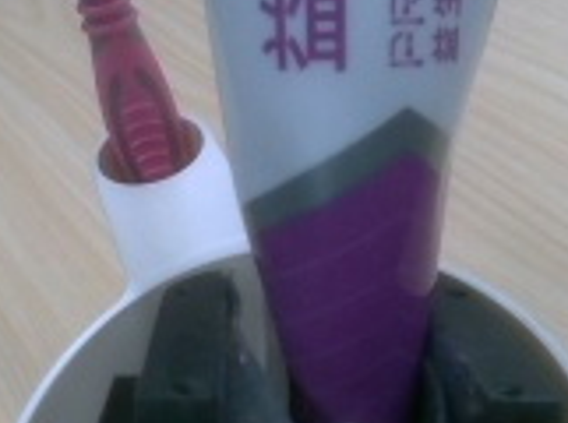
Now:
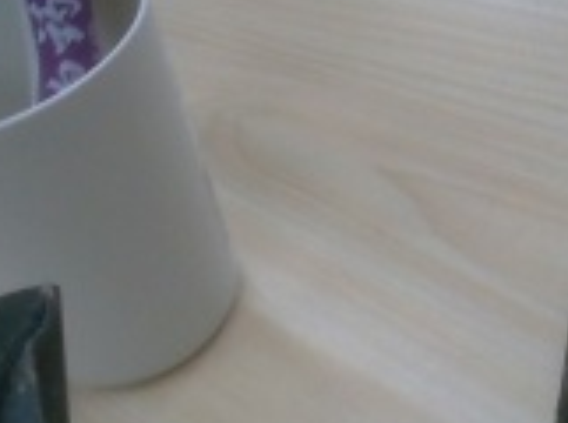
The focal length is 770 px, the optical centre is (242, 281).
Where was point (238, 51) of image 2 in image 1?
[496, 222]
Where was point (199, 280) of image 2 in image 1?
out of view
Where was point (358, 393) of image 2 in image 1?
out of view
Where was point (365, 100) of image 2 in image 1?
out of view
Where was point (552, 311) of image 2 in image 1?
out of view
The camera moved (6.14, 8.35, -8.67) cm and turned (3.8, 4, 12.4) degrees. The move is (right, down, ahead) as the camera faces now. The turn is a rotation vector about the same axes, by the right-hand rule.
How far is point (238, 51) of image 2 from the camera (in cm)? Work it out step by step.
Same point in image 1: (496, 222)
Lens distortion: small
Without the rotation = (496, 222) rotated by (-3.8, -4, -12.4) degrees = (424, 227)
Shift in x = 424 − 238 = 186 px
Pixels from centre = 424 − 242 = 182 px
Depth = (focal length × move right − pixels from centre × move ahead) ÷ shift = (770 × 6.14 − 182 × (-8.67)) ÷ 186 = (4727.8 − (-1577.94)) ÷ 186 = 6305.74 ÷ 186 = 33.9 cm
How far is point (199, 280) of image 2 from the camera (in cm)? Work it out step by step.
Same point in image 1: out of view, so can't triangulate
Depth by eye ≈ 21.4 cm
